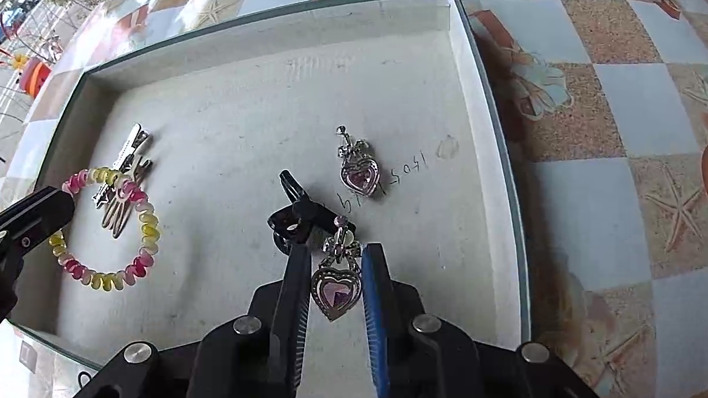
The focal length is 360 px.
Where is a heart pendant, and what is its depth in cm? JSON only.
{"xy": [335, 291], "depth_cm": 11.9}
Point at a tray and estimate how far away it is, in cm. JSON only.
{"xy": [237, 102], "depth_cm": 21.8}
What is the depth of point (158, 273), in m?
0.17
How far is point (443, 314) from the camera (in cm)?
13.5
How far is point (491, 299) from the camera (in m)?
0.13
